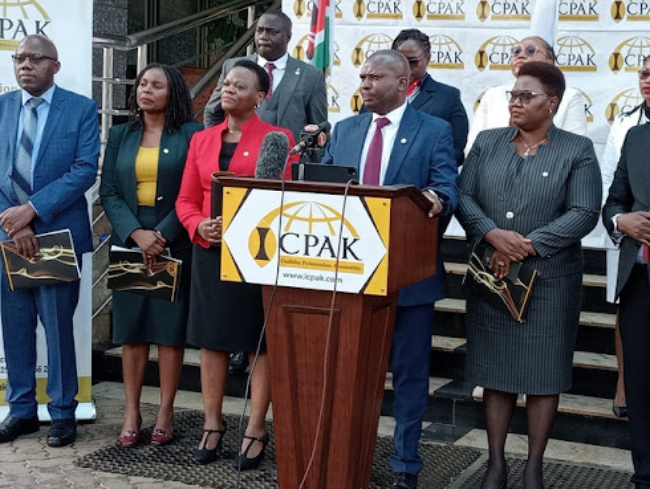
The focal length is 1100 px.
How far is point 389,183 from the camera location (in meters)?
4.93

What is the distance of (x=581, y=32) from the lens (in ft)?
24.7

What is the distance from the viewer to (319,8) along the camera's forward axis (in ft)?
23.4

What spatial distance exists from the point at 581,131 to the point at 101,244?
10.3 feet

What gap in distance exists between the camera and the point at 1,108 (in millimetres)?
5906

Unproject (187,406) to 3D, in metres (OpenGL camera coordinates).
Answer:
(-0.82, -0.97, -6.66)

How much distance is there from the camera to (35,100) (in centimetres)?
589

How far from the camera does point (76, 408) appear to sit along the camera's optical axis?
239 inches

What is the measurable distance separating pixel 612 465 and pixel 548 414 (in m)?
0.89

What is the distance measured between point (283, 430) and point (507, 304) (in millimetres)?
1169

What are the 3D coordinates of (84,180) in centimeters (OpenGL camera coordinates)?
(-126, 34, -585)

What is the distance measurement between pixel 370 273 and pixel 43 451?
2.51 metres

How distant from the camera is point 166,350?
583 centimetres

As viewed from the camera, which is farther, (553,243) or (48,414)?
(48,414)

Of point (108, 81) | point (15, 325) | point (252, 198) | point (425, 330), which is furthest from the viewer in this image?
point (108, 81)

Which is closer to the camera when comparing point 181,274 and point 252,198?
point 252,198

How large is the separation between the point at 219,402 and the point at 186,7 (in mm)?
7520

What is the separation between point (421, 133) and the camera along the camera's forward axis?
16.2 ft

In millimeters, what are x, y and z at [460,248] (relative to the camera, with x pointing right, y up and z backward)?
(970, -29, -7836)

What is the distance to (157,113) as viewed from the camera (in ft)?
19.2

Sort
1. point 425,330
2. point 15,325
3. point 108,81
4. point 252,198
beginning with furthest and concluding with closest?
point 108,81, point 15,325, point 425,330, point 252,198

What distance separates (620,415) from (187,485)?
90.9 inches
